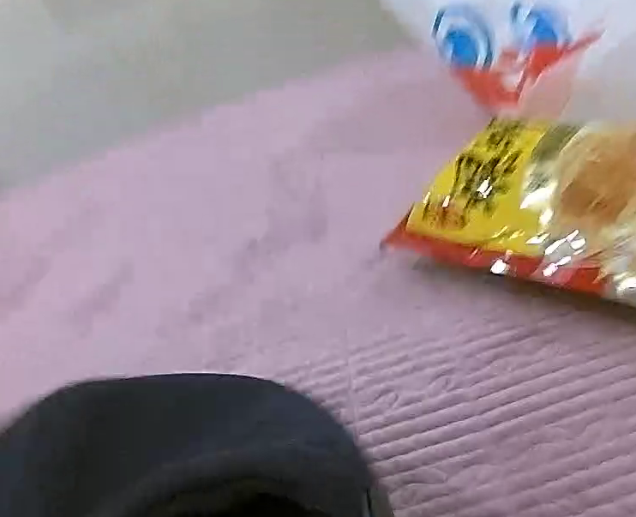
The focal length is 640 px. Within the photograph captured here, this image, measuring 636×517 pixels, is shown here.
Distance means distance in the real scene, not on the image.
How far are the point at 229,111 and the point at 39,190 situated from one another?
0.34 meters

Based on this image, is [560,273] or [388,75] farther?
[388,75]

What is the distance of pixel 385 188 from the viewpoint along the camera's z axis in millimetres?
573

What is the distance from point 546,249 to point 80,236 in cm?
56.6

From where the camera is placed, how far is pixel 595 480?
0.850ft

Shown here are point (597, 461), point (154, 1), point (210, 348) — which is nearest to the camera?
point (597, 461)

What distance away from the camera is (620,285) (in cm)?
32.9

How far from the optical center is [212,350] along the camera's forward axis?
0.45m

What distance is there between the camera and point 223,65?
5.246 ft

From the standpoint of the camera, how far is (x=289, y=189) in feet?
2.09

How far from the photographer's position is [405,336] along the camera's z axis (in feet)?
1.28

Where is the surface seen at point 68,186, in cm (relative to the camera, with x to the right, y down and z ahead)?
(-38.9, -12.1, 94.1)

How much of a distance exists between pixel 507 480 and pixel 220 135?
700 millimetres

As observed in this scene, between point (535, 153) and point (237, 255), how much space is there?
26.9 cm

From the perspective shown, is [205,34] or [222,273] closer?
[222,273]

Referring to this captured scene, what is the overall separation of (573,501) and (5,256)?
2.507ft

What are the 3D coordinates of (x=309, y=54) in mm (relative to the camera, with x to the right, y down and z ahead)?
(-27, -532, 1595)

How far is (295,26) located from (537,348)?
4.567ft

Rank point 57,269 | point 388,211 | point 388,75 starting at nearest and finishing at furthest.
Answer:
point 388,211, point 57,269, point 388,75

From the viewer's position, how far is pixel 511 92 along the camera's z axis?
568mm

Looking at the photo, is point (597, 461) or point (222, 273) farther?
point (222, 273)

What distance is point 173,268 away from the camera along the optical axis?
1.885ft

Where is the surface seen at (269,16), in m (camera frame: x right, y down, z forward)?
(-0.127, -0.624, 1.550)
